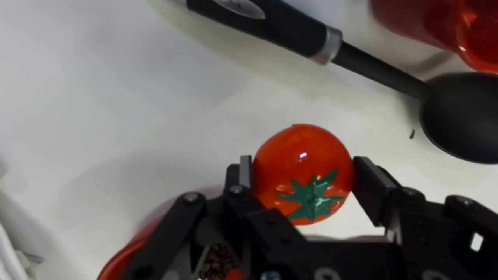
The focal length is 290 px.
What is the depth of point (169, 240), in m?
0.09
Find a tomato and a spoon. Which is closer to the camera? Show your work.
Tomato: pixel (303, 162), depth ≈ 13.9 cm
Spoon: pixel (459, 108), depth ≈ 23.3 cm
Comparison: 13.9 < 23.3
Closer: tomato
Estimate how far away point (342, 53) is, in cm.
18.6
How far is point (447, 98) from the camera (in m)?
0.23
